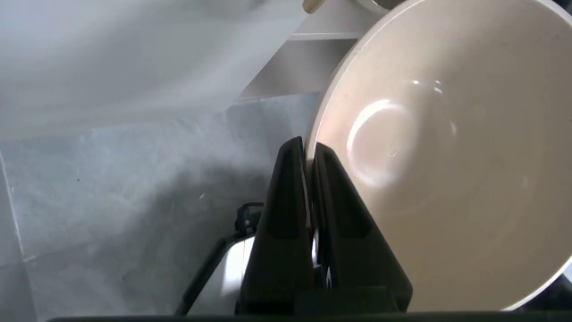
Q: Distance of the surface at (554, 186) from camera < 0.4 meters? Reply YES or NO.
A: YES
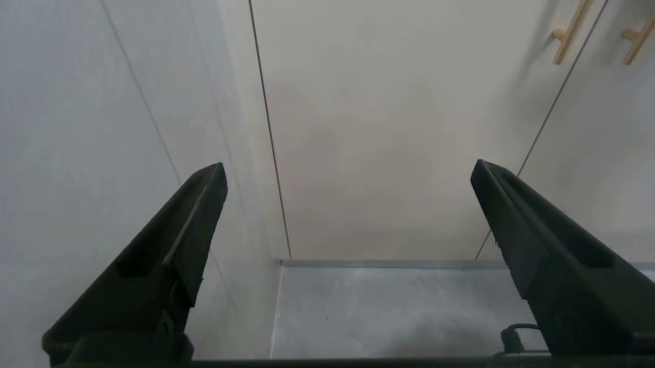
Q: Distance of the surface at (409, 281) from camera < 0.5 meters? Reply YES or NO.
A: NO
